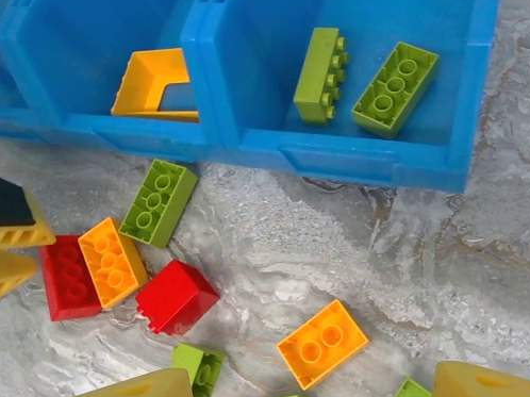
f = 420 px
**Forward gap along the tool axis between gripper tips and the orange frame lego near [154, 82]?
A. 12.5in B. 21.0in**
A

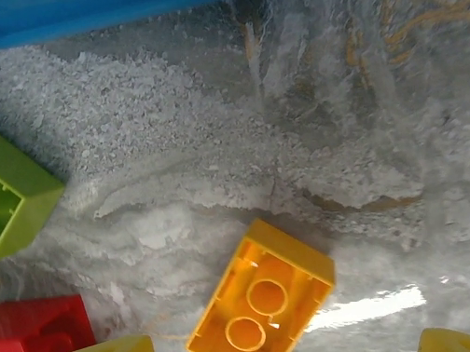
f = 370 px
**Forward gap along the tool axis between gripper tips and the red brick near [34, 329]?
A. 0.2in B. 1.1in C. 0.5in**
B

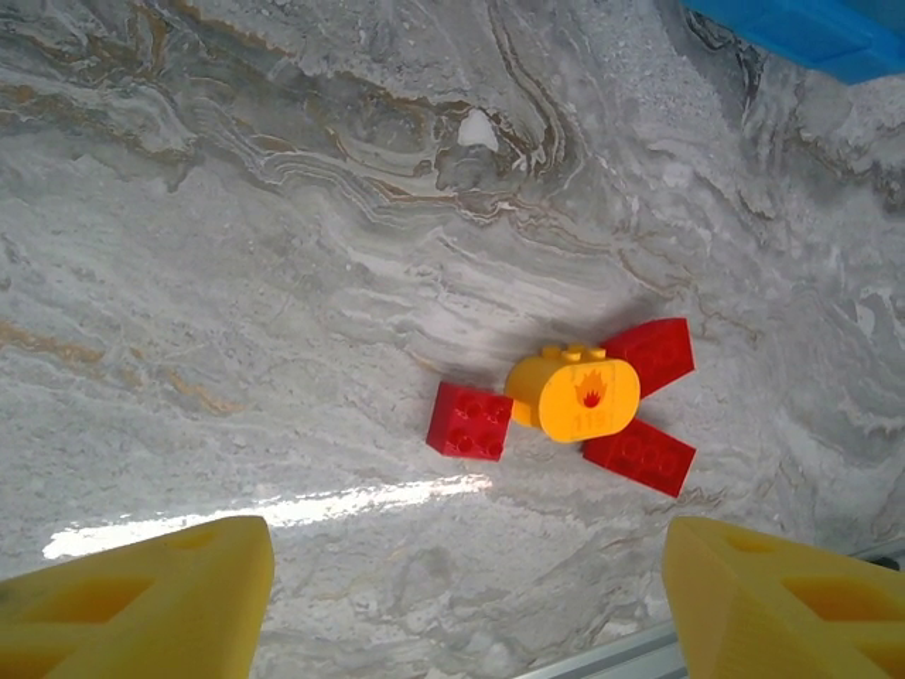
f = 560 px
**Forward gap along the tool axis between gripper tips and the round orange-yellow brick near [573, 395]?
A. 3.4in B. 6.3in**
B

